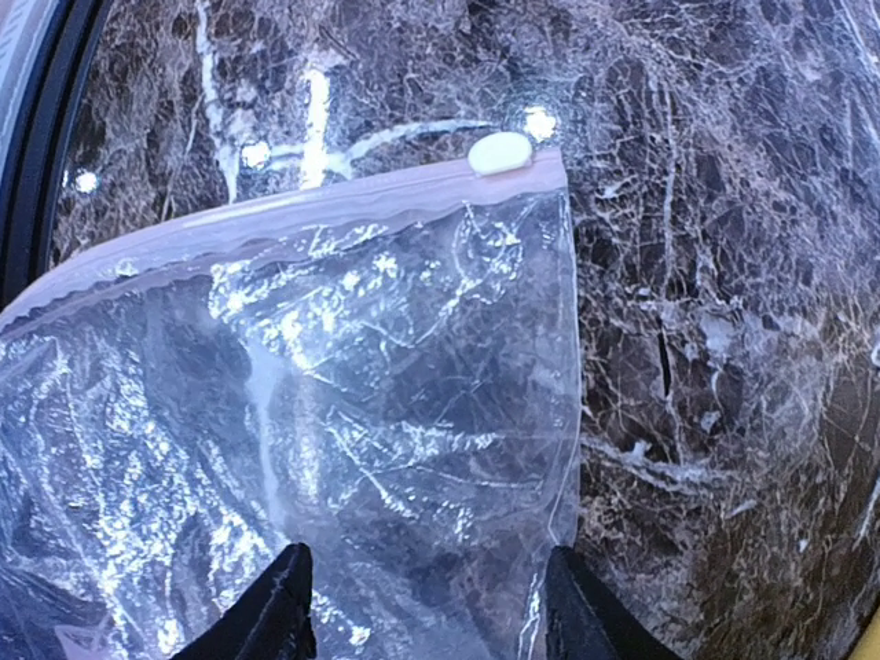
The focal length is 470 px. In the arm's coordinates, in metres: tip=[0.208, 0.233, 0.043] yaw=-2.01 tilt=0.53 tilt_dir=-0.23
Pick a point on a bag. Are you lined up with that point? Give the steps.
Bag: at (337, 367)
Where the gripper would land: (443, 524)
Gap right in the picture ≈ -0.030 m
Gap up in the picture ≈ 0.045 m
Picture right, in the arm's axes = (cos(yaw), sin(yaw)) = (cos(-2.01), sin(-2.01)) = (-0.425, -0.905)
Picture up, in the arm's axes = (-sin(yaw), cos(yaw)) = (0.905, -0.425)
Move = gap right × picture right + gap up × picture up = -0.030 × (-0.425, -0.905) + 0.045 × (0.905, -0.425) = (0.053, 0.008) m
New position = tip + move = (0.208, 0.233) + (0.053, 0.008) = (0.261, 0.241) m
Distance to move = √(0.053² + 0.008²) = 0.054 m
Lined up (within 0.02 m)? 0.054 ≥ 0.02, so no
